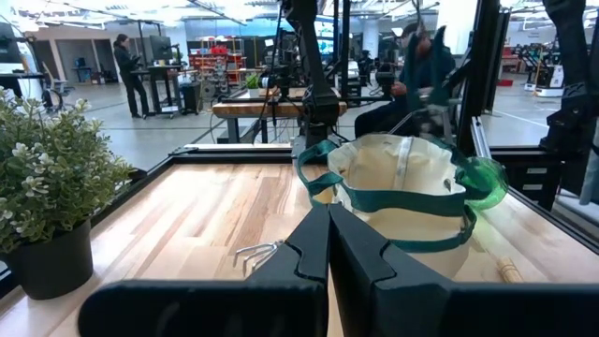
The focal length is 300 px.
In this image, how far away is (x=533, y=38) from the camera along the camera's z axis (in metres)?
3.970

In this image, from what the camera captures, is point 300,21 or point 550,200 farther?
point 550,200

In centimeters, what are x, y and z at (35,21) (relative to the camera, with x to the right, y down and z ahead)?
(-327.3, -182.9, 368.7)

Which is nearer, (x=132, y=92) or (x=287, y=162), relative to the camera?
(x=287, y=162)

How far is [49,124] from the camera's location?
0.317 m

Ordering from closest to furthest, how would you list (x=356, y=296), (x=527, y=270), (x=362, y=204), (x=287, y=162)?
1. (x=356, y=296)
2. (x=362, y=204)
3. (x=527, y=270)
4. (x=287, y=162)

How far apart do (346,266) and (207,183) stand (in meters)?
0.641

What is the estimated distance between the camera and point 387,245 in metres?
0.073

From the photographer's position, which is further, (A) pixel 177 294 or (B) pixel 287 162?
(B) pixel 287 162

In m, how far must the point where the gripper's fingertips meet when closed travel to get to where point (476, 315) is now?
0.075

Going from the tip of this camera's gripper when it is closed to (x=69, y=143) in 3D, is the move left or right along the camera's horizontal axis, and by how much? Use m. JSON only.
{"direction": "left", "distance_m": 0.256}

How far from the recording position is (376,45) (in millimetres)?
3939

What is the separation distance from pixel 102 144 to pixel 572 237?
68.1 centimetres

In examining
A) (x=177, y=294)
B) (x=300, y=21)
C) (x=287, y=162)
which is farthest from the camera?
(x=287, y=162)

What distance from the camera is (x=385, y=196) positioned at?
26.7cm

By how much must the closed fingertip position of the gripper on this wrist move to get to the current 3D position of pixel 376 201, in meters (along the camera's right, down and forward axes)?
(0.056, 0.008, 0.158)

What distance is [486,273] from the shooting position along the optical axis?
1.313ft

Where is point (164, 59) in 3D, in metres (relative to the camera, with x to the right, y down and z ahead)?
(-1.889, -1.533, 4.140)

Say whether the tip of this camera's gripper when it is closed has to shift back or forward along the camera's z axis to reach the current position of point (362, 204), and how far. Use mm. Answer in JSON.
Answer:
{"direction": "forward", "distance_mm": 161}

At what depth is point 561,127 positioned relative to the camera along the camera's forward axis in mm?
757

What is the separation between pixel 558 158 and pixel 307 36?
2.397ft

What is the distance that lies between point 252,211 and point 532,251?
44.9 centimetres

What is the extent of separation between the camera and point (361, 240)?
7.7 centimetres

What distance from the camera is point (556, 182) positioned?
0.830 metres

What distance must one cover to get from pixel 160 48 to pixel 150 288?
15.731 feet

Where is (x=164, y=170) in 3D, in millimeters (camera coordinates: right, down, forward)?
(-347, 0, 764)

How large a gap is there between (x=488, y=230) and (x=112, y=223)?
0.638 m
